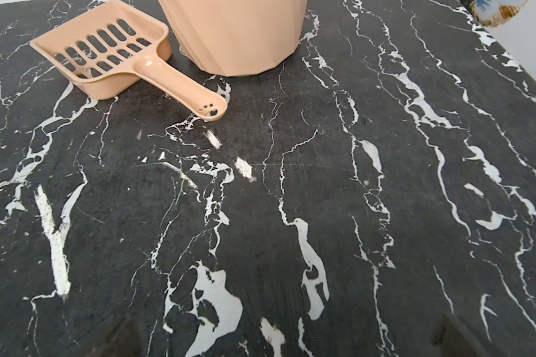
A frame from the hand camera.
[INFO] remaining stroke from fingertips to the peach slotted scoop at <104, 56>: 221 mm.
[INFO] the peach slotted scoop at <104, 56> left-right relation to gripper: Left.
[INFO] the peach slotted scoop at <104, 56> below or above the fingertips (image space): Above.
